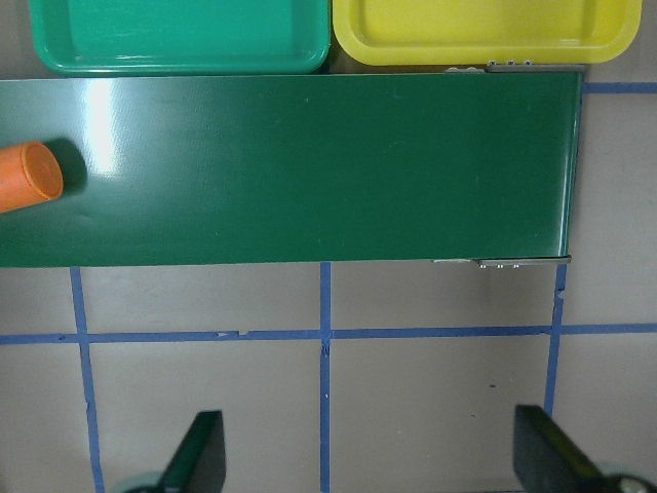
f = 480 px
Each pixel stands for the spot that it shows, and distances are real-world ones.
distance the spot at column 569, row 135 to the spot at column 600, row 192: 0.113 meters
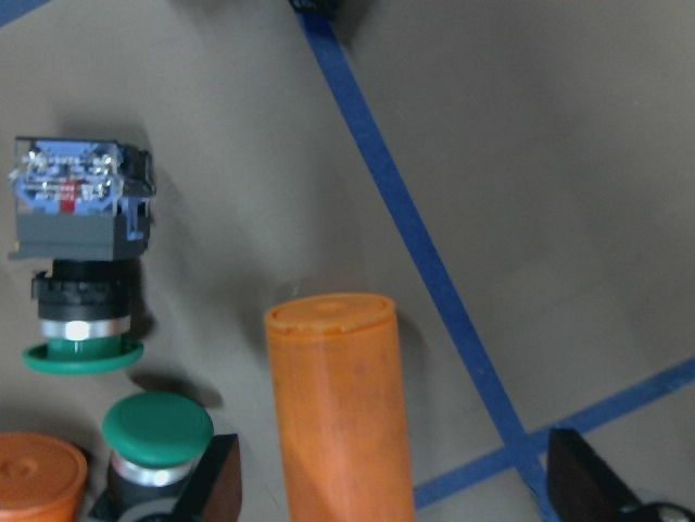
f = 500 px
distance the spot at column 37, row 368 to the spot at column 202, row 370: 0.060 meters
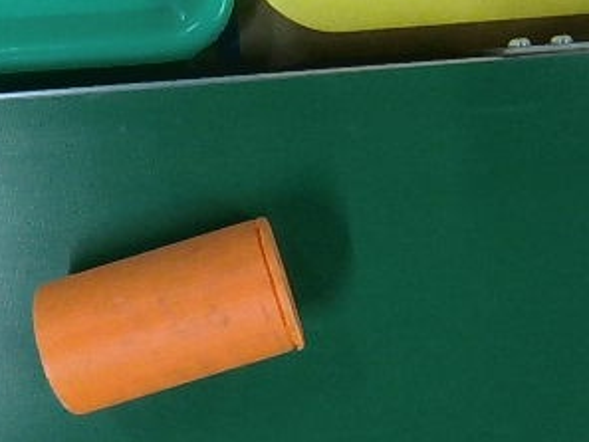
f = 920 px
distance the spot at column 453, row 423 to the spot at column 16, row 320: 0.163 meters
